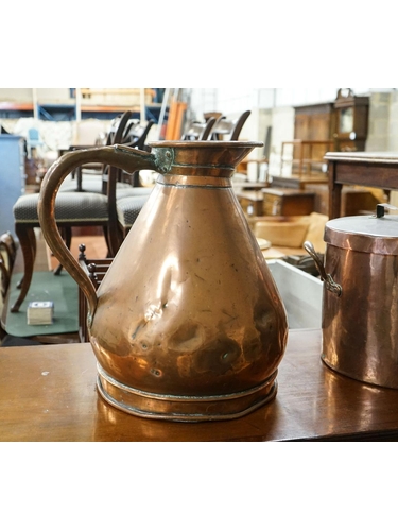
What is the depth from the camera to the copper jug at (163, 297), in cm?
61.1
